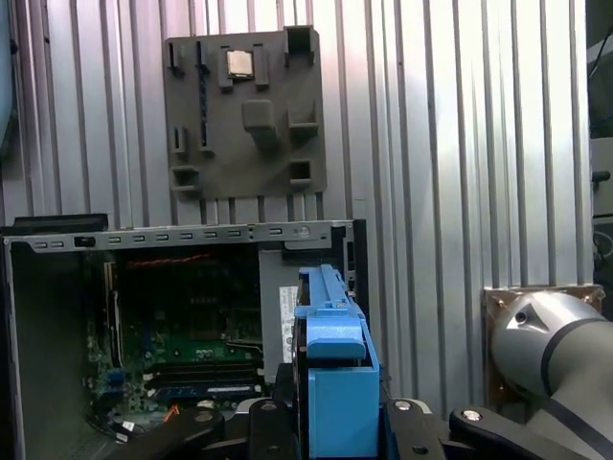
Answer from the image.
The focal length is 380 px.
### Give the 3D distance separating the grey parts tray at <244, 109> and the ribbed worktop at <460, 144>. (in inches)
They're about 12.3 in apart.

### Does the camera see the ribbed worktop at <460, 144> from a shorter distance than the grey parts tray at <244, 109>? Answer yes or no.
No

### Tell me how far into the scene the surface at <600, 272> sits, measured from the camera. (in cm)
133.5 cm, roughly.

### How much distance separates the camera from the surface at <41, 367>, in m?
About 0.404 m from the camera.

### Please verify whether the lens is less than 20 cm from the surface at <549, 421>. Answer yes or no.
No

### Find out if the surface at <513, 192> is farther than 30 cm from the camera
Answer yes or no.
Yes

